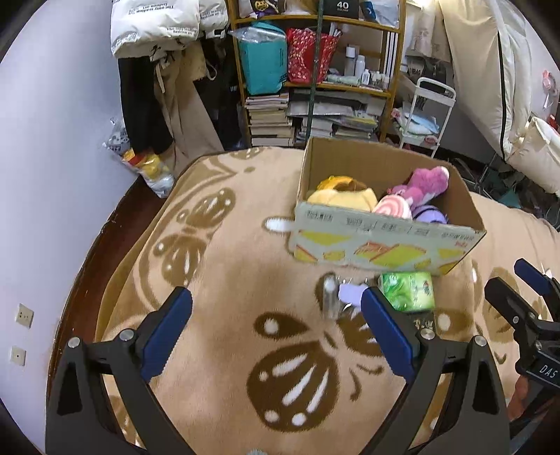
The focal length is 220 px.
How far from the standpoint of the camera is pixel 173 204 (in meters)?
0.41

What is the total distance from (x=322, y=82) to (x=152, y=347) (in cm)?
99.2

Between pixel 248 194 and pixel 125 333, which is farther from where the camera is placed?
pixel 248 194

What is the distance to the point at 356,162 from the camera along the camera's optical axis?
30.1cm

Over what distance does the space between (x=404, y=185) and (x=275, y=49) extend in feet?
2.37

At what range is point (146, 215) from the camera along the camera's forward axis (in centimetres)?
100.9

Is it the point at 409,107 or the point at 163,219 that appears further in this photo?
the point at 409,107

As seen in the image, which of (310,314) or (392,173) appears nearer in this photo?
(310,314)

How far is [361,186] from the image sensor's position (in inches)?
10.38

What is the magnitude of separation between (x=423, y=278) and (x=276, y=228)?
0.727ft

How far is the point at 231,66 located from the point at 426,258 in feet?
3.50

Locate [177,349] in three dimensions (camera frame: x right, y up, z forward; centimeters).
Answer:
(-12.5, -15.3, 22.0)

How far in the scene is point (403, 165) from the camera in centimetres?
28.1

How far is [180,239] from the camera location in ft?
1.10

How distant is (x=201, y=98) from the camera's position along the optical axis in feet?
2.68

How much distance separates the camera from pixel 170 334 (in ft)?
0.26

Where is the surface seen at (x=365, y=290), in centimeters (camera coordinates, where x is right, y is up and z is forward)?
(4.7, -3.3, 10.3)
